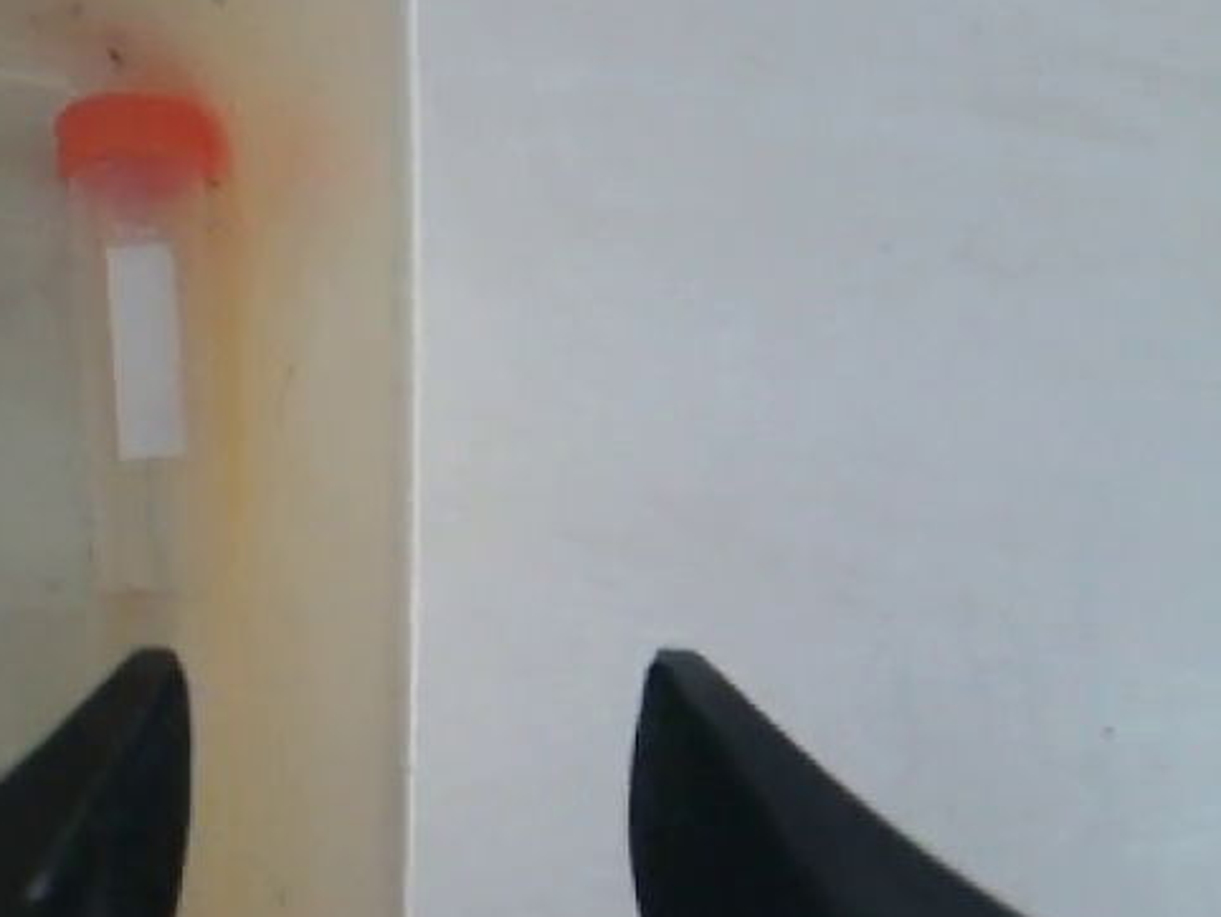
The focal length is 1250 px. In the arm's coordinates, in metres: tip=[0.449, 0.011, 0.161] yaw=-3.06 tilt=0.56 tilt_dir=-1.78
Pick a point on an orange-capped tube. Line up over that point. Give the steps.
Orange-capped tube: at (138, 333)
Going straight down, the gripper lands at: (275, 675)
Error right in the image: about -0.035 m
Error up in the image: about 0.078 m
Image right, in the arm's axes = (cos(yaw), sin(yaw)) = (cos(-3.06), sin(-3.06)) = (-0.997, -0.082)
Image up, in the arm's axes = (-sin(yaw), cos(yaw)) = (0.082, -0.997)
Move = error right * image right + error up * image up = -0.035 * (-0.997, -0.082) + 0.078 * (0.082, -0.997) = (0.041, -0.075) m
Target = tip + move = (0.449, 0.011) + (0.041, -0.075) = (0.490, -0.064) m
Distance to move = sqrt(0.041^2 + (-0.075)^2) = 0.085 m
Lined up before moving (within 0.02 m)? 0.085 >= 0.02, so no
